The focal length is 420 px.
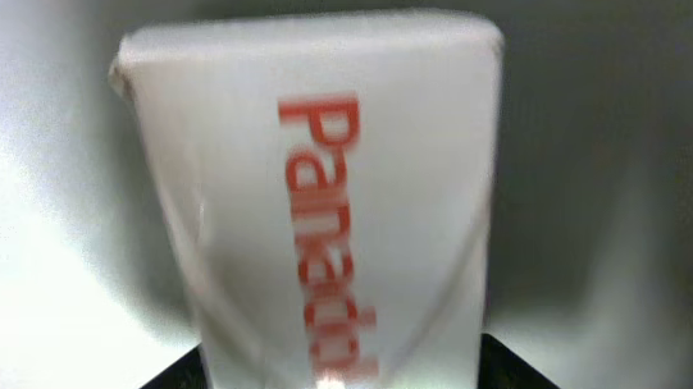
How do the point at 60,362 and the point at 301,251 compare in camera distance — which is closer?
the point at 301,251

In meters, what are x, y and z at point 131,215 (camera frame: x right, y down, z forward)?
(-0.043, 0.004, 0.083)

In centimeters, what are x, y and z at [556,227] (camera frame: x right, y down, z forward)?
(4.4, 0.7, 8.7)

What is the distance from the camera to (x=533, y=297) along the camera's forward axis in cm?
9.3

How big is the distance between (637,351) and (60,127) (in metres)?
0.136

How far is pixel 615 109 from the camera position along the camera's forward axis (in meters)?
0.078

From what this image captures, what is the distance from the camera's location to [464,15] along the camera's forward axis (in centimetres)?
7.2

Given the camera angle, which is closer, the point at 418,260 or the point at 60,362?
the point at 418,260

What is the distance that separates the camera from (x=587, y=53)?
7.4cm

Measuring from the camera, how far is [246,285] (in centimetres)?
6.9

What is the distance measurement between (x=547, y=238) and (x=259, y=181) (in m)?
0.062

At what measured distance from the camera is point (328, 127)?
0.198 ft

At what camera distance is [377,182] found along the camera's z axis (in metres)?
0.065

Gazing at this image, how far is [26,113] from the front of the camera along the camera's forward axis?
75 mm

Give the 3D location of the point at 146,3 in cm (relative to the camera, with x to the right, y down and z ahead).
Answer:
(-3.3, -3.2, 7.0)

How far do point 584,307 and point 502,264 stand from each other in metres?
0.024

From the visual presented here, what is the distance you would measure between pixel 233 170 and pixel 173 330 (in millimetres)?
52

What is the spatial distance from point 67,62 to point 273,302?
55mm

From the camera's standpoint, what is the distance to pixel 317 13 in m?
0.072
